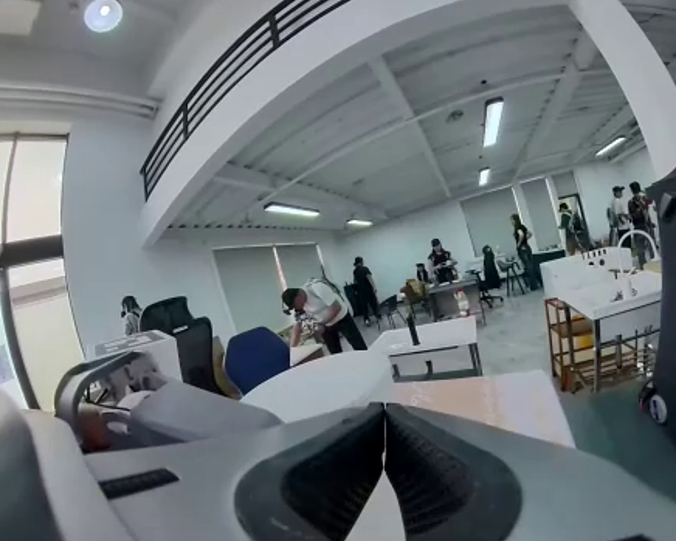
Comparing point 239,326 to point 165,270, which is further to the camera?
point 239,326

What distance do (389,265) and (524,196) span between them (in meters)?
3.32

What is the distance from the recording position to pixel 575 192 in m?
3.29

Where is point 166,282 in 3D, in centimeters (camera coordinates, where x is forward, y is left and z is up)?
(347.9, 276.6, -15.8)

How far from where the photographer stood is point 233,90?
1.78 m

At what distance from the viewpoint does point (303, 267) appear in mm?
5259

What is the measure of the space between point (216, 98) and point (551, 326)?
3.83m

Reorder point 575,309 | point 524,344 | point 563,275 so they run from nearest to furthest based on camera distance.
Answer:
point 575,309 → point 563,275 → point 524,344

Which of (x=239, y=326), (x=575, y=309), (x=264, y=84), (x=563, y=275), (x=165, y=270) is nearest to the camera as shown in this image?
(x=575, y=309)

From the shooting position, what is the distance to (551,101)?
76.76 inches

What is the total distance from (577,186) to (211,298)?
755.6 cm

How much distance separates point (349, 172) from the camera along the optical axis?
144.55 inches

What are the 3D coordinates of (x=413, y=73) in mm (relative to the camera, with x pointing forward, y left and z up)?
(1750, -606, 1836)

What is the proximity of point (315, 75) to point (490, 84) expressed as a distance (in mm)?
1928

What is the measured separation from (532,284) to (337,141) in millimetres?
4238

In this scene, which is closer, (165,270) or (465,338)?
(465,338)

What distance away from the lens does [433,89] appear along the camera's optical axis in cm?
196.3

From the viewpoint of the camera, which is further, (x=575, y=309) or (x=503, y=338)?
(x=503, y=338)

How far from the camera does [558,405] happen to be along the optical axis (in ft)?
0.86

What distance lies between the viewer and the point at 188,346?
119.5 cm

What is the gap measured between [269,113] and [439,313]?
11.503 ft

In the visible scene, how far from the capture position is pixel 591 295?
0.86 m

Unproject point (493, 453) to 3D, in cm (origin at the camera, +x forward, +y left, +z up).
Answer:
(5.3, -4.9, -6.0)
